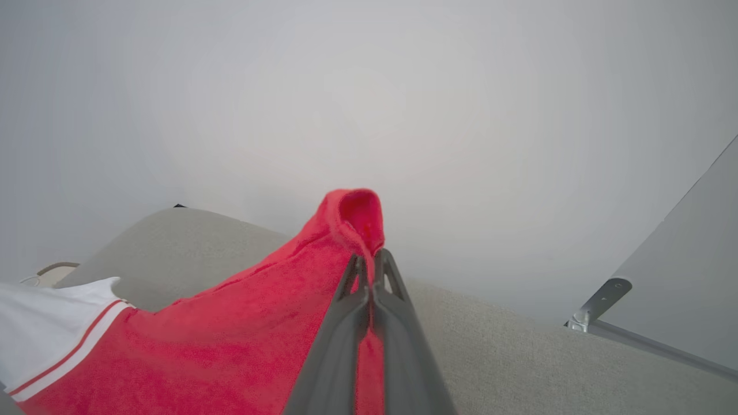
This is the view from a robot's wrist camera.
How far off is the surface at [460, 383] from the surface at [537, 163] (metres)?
0.327 m
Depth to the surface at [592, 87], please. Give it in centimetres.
34.9 cm
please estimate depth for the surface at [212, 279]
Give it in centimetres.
43.0 cm
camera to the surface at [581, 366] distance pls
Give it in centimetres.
32.5 cm
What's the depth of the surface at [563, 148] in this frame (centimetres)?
40.5 cm
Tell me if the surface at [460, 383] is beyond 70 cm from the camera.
nope
